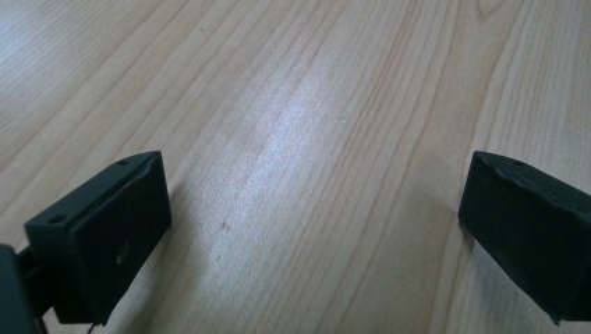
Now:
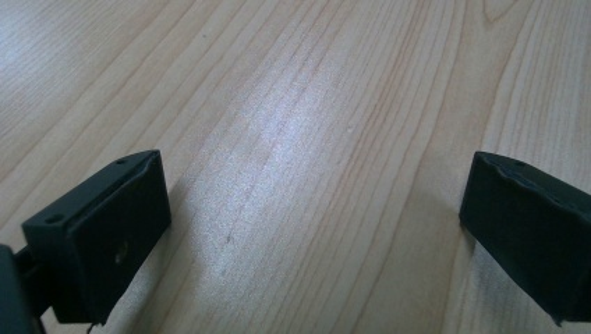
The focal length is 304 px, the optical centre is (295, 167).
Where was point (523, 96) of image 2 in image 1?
[515, 88]
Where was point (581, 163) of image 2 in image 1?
[572, 153]
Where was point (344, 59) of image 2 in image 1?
[339, 51]
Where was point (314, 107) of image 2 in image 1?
[308, 99]
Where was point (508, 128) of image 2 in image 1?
[499, 119]
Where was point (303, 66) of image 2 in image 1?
[298, 58]
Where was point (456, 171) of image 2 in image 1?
[448, 161]
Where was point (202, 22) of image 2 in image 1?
[200, 16]
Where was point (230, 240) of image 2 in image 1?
[225, 227]
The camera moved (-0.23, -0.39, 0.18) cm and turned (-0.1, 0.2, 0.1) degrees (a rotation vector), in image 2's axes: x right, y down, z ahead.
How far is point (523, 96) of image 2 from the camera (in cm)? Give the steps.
Match in image 1: (515, 88)
Lens distortion: small
Without the rotation = (515, 88) rotated by (0.1, -0.2, -0.1) degrees = (513, 87)
Disparity in x = 513 - 523 = -10 px
Pixels from centre = 513 - 295 = 218 px
Depth = (focal length × move right - pixels from centre × move ahead) / disparity = (304 × (-0.23) - 218 × 0.18) / (-10) = (-69.92 - 39.24) / (-10) = -109.16 / (-10) = 10.9 cm
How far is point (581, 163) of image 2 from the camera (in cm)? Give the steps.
Match in image 1: (572, 153)
Lens distortion: small
Without the rotation = (572, 153) rotated by (0.1, -0.2, -0.1) degrees = (570, 152)
Disparity in x = 570 - 581 = -11 px
Pixels from centre = 570 - 295 = 275 px
Depth = (focal length × move right - pixels from centre × move ahead) / disparity = (304 × (-0.23) - 275 × 0.18) / (-11) = (-69.92 - 49.5) / (-11) = -119.42 / (-11) = 10.9 cm
